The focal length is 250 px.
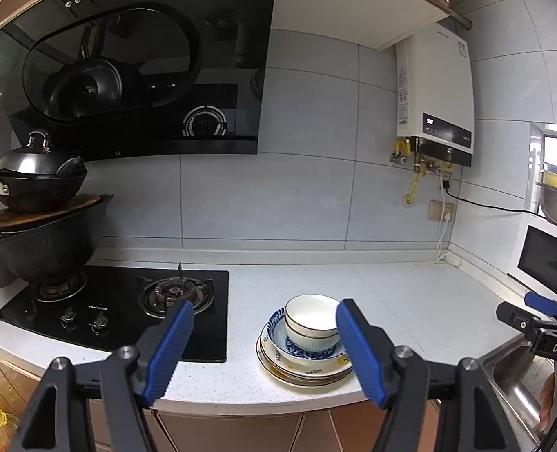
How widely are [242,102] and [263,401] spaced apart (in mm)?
696

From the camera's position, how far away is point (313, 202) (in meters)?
0.85

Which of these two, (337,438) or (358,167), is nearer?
(337,438)

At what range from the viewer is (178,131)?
2.134ft

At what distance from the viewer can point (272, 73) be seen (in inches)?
27.80

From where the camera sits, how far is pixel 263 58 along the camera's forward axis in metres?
0.51

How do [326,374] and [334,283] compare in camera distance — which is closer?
[326,374]

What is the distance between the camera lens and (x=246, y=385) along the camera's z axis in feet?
1.22

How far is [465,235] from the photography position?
0.91m

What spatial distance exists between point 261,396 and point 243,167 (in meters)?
0.65

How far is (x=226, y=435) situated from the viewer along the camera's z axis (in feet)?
1.23

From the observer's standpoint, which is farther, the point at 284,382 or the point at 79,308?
the point at 79,308

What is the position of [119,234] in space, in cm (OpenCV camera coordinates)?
(-56.6, 2.8, 77.1)

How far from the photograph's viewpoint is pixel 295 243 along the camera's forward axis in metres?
0.88

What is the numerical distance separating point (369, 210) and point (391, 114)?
38.0cm

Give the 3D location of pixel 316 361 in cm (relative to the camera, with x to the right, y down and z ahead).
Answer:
(6.2, 21.0, 34.9)

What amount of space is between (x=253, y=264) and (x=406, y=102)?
79.1 centimetres
